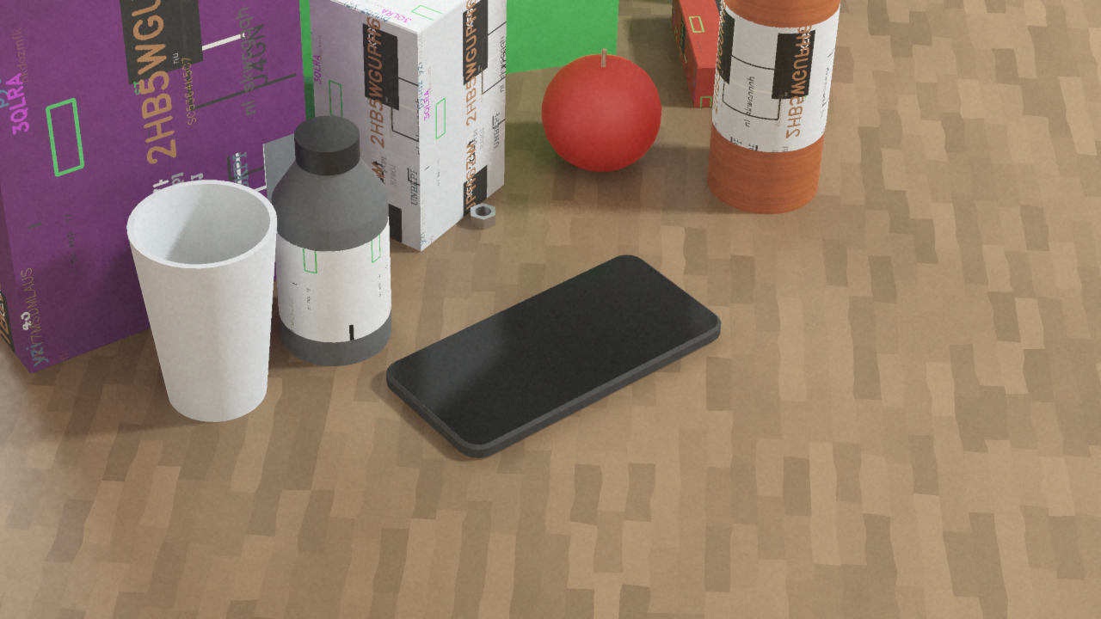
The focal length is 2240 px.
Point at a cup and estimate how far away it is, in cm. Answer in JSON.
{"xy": [211, 299], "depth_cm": 99.1}
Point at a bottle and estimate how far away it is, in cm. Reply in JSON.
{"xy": [332, 248], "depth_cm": 103.6}
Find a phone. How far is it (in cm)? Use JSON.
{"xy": [551, 355], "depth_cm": 107.7}
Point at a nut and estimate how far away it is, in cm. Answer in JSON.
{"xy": [482, 216], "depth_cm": 116.7}
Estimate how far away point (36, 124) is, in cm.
99.4
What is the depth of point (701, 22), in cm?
128.3
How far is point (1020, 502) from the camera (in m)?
1.016
